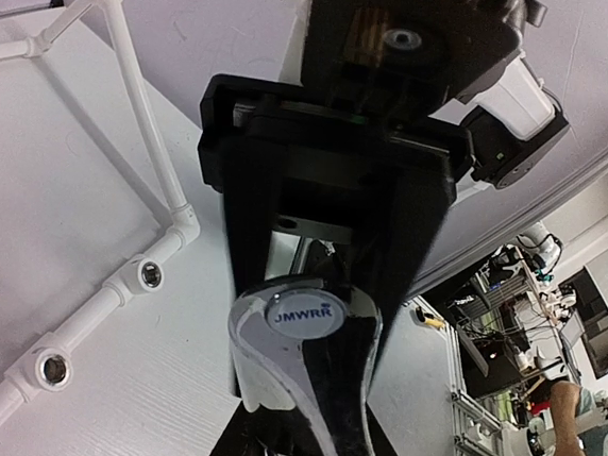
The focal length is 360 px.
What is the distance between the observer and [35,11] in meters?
0.495

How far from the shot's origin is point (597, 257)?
152.48 inches

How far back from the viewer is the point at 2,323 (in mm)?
253

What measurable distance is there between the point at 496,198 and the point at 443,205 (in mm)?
662

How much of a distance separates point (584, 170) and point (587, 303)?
14.919ft

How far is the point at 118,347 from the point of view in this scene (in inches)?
13.22

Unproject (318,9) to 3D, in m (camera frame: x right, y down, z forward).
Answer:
(0.003, -0.041, 0.059)

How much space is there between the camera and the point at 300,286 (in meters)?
0.093

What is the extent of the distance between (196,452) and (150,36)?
0.704 metres

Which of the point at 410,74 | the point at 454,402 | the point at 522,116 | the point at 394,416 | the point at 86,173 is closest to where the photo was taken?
the point at 410,74

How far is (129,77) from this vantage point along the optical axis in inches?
15.60

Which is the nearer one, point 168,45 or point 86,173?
point 86,173

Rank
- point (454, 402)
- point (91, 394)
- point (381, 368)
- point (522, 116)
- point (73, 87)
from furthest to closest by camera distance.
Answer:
point (454, 402), point (381, 368), point (73, 87), point (522, 116), point (91, 394)

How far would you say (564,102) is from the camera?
53.4 cm

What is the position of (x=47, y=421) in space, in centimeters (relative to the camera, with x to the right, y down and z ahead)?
(-23.2, 17.6, 23.8)

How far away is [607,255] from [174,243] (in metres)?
5.477

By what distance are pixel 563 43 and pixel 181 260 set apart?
73.8 centimetres

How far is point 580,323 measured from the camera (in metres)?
1.984

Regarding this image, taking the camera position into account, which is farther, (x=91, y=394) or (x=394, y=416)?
(x=394, y=416)

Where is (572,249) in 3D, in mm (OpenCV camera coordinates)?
(3625, 305, 3968)

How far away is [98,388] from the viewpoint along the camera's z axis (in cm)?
29.4

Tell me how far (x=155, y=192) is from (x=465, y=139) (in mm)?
462

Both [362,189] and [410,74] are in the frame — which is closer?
[410,74]
